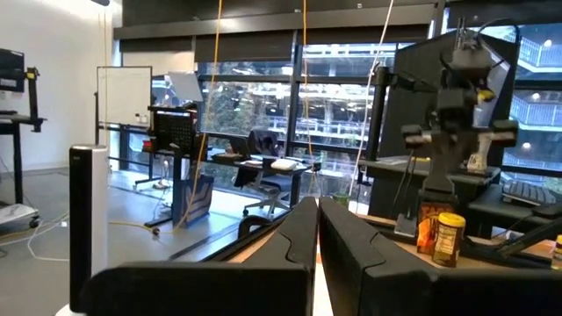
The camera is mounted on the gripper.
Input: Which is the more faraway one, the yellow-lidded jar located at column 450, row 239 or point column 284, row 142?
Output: Point column 284, row 142
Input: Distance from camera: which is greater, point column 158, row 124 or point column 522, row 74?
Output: Point column 522, row 74
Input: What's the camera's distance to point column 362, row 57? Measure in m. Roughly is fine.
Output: About 3.4 m
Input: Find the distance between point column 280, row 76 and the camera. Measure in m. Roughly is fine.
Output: About 3.8 m
